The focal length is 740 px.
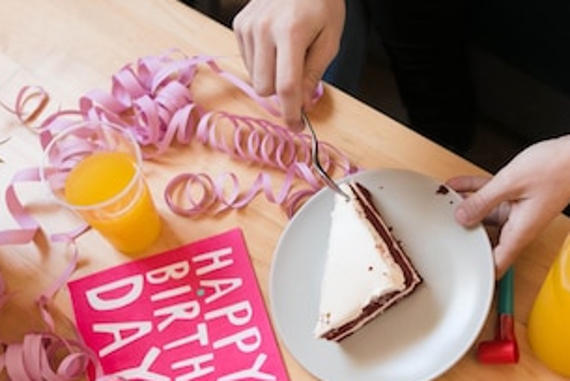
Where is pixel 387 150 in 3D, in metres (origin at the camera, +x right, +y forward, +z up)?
(0.14, 1.03, 0.06)

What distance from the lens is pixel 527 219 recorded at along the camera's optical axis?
86 cm

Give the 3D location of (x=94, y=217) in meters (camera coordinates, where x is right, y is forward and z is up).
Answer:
(-0.23, 0.95, -0.03)

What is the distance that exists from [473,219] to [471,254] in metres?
0.05

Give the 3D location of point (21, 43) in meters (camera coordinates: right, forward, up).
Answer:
(-0.39, 1.19, 0.22)

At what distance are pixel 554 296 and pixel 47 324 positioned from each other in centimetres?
62

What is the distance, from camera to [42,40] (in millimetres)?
1184

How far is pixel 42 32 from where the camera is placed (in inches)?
46.8

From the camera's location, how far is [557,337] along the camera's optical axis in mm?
806

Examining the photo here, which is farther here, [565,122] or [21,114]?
[565,122]

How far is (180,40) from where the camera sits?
1.15m

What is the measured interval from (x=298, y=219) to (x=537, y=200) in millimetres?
308

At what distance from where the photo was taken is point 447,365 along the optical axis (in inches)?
33.4

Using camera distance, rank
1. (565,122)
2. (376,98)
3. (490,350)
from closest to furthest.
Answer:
(490,350) → (565,122) → (376,98)

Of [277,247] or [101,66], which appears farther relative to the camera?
[101,66]

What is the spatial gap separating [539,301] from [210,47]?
23.9 inches

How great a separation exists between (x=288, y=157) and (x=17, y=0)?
509 mm

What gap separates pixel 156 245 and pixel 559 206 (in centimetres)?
53

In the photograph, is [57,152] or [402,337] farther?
[57,152]

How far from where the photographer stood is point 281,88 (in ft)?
3.09

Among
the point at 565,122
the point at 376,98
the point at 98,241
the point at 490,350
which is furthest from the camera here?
the point at 376,98

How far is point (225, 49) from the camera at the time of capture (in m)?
1.13

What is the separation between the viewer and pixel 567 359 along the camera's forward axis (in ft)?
2.70
